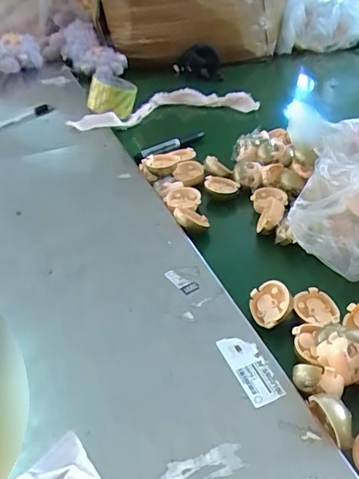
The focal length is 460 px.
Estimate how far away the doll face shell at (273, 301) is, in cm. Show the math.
Edges: (270, 280), (270, 328)
Physical size ≈ 5.2 cm
Size in pixels = 328 - 280 = 48 px
Depth = focal length × physical size / size in pixels = 460 × 5.2 / 48 = 49.8 cm
